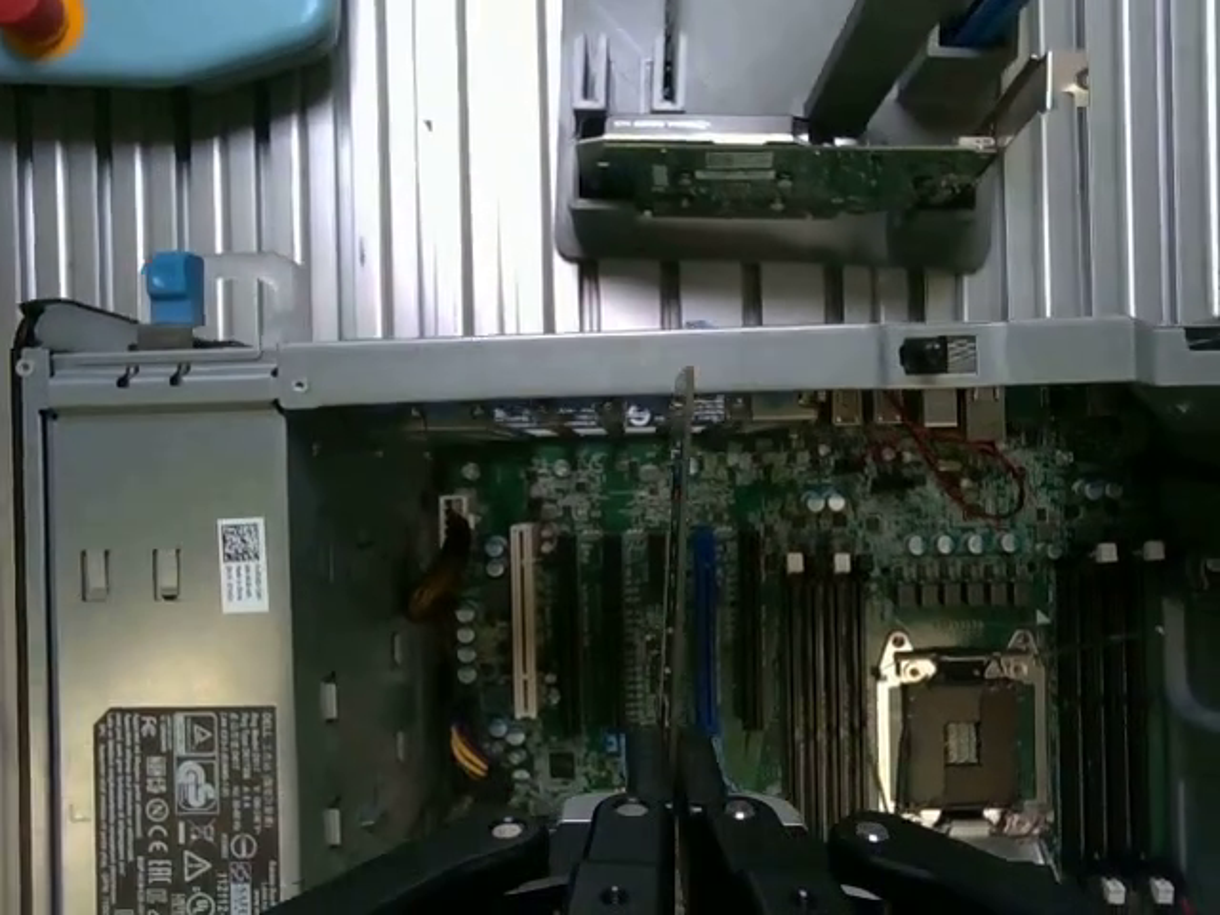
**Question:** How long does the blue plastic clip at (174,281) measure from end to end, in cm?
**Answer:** It's 2.0 centimetres long.

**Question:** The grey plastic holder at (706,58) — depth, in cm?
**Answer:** I'd say 35.6 centimetres.

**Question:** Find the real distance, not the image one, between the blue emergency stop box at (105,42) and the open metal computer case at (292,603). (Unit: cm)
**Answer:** roughly 29.4 centimetres

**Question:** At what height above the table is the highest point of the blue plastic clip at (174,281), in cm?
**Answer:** Its top is 16.4 centimetres up.

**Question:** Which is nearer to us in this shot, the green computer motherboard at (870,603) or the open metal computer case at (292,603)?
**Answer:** The open metal computer case is nearer.

